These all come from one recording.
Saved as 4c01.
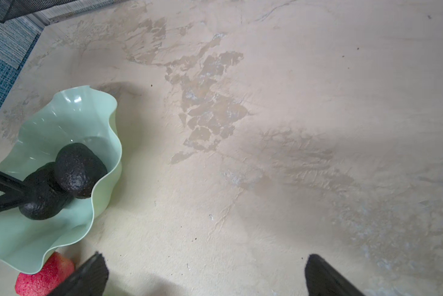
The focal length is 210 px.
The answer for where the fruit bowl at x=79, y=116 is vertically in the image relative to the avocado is up.
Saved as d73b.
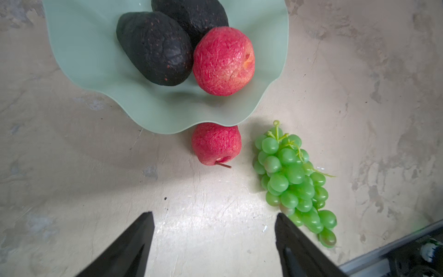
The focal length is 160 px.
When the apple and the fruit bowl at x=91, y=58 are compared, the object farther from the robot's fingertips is the fruit bowl.
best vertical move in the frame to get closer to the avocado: up
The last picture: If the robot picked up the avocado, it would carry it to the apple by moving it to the right in the frame.
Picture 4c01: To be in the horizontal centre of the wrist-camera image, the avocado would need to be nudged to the right.
